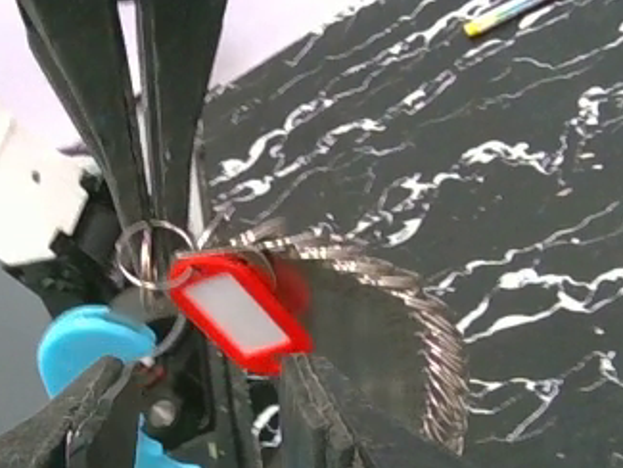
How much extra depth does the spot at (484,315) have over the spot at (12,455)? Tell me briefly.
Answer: It's 35.9 centimetres deeper.
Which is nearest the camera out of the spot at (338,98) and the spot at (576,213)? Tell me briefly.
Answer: Should be the spot at (576,213).
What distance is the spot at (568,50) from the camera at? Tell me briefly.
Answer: Maybe 54.0 centimetres.
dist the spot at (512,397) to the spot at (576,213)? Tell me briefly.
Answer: Roughly 12.0 centimetres in a straight line.
